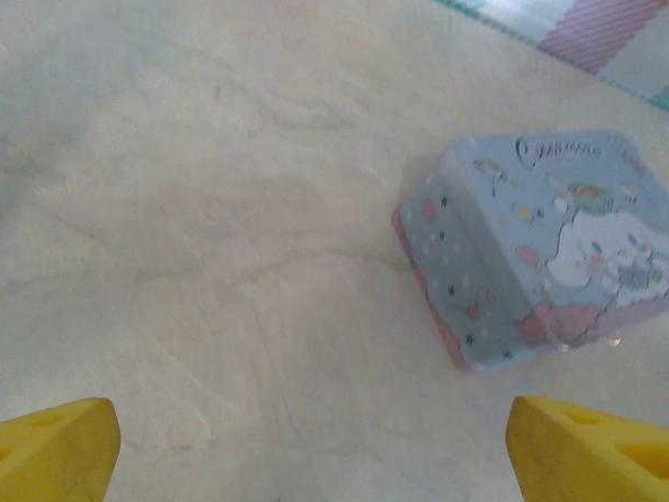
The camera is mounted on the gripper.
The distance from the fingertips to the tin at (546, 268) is 18 cm.
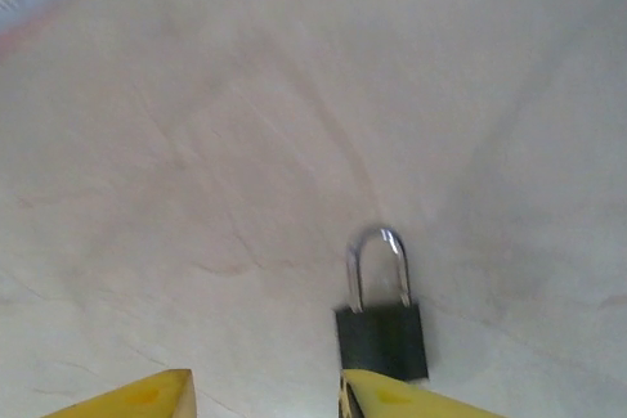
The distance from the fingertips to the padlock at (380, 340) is 10 cm.
